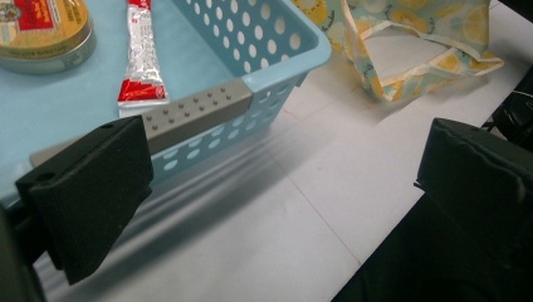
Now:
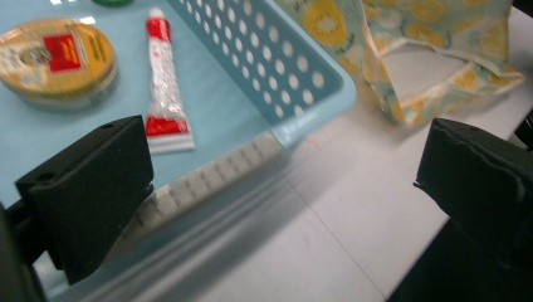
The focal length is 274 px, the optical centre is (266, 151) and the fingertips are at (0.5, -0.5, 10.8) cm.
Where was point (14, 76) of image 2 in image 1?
out of view
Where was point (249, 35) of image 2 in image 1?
[229, 3]
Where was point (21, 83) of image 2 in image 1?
out of view
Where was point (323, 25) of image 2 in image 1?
[305, 4]
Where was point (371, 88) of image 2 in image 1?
[354, 67]
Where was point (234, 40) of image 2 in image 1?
[215, 9]
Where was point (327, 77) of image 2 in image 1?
[303, 37]
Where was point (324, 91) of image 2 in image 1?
[300, 50]
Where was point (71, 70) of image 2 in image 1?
[42, 28]
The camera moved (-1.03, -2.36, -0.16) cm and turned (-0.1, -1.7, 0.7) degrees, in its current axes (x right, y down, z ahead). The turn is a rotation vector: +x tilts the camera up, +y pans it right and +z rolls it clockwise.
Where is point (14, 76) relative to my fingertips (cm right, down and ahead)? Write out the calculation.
In image 1: out of view, so can't triangulate
Estimated depth ≈ 17.1 cm
Right of the camera ≈ -15.9 cm
Down from the camera ≈ -4.7 cm
From the fingertips = (right, down, depth) - fingertips = (-15.9, -4.7, 17.1) - (0.5, -0.5, 10.8) = (-16.4, -4.2, 6.3) cm
If I closed now, would that point be between the fingertips? no
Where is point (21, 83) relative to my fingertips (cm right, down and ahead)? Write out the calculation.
In image 1: out of view, so can't triangulate
Estimated depth ≈ 17.0 cm
Right of the camera = (x - centre x) * depth / focal length = (21 - 266) * 17.0 / 274 = -15.2 cm
Down from the camera = (y - centre y) * depth / focal length = (83 - 151) * 17.0 / 274 = -4.2 cm
From the fingertips = (right, down, depth) - fingertips = (-15.2, -4.2, 17.0) - (0.5, -0.5, 10.8) = (-15.7, -3.7, 6.2) cm
If I closed now, would that point be between the fingertips? no
